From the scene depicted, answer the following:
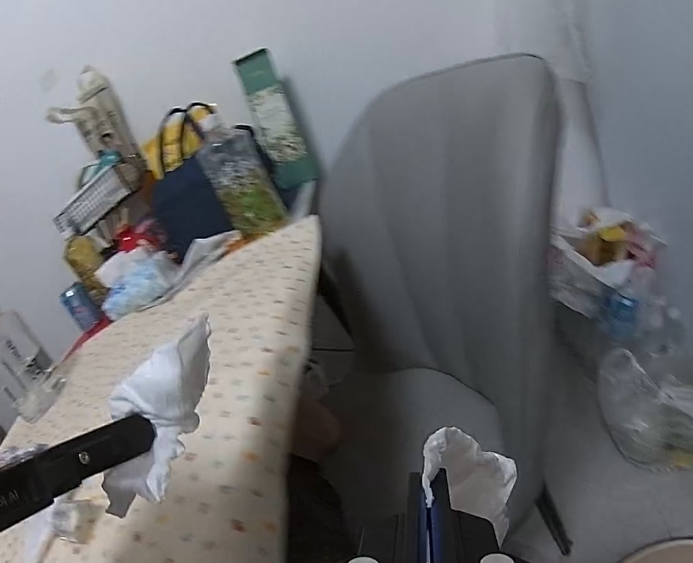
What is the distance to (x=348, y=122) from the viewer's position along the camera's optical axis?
40.74 inches

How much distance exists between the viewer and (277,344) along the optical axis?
1.274 ft

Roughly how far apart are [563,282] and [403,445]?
0.649m

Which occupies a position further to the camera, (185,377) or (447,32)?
(447,32)

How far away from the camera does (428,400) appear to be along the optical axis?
648 mm

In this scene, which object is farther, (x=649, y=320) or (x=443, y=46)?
(x=443, y=46)

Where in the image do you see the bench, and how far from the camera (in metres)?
(252,339), 0.403 metres

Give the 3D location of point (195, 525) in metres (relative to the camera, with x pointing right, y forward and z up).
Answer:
(-0.100, 0.224, -0.142)

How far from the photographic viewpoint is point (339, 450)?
2.098 ft

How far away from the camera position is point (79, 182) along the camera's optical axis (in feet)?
3.326

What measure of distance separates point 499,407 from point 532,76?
15.50 inches

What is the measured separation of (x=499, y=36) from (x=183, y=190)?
80.3 cm

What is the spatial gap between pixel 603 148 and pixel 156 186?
106.0 cm

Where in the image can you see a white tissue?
[477, 472]

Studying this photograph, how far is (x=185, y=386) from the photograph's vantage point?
16.6 centimetres

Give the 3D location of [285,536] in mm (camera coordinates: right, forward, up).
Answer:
(-46, 247, -163)

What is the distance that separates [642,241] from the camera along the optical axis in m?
0.882

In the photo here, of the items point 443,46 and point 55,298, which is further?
point 55,298

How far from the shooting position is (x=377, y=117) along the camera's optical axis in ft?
2.100
